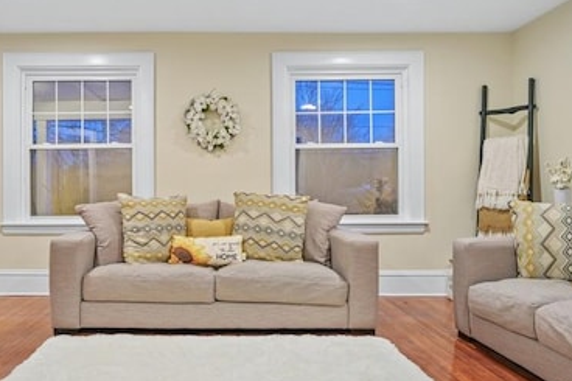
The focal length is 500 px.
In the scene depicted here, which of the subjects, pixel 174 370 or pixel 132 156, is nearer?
pixel 174 370

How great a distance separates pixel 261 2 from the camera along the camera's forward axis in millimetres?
3865

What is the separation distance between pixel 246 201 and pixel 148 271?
0.93m

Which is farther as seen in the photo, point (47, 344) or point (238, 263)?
point (238, 263)

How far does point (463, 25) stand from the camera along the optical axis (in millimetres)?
4650

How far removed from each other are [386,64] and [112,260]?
9.85 feet

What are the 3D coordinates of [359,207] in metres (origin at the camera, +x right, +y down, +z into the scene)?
(0.67, 0.16, 4.87)

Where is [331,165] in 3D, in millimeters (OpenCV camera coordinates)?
(411, -232, 4820)

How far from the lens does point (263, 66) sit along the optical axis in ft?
15.1

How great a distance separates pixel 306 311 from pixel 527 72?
118 inches

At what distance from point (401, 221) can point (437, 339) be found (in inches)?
62.1

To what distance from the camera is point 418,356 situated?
299cm

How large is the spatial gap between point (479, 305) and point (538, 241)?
51 centimetres

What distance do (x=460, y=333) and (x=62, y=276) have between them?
2.63 m

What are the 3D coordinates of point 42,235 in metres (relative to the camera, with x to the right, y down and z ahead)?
(-2.24, 0.42, 4.36)

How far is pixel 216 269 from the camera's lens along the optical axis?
3.44 meters

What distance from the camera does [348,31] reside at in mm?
4696

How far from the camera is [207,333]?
3301mm

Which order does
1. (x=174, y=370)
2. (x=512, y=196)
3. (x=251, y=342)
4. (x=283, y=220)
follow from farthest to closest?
(x=512, y=196) → (x=283, y=220) → (x=251, y=342) → (x=174, y=370)

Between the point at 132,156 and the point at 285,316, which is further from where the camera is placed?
the point at 132,156

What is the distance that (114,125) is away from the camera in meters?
4.53

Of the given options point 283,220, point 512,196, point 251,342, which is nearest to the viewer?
point 251,342

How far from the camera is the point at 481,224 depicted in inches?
184
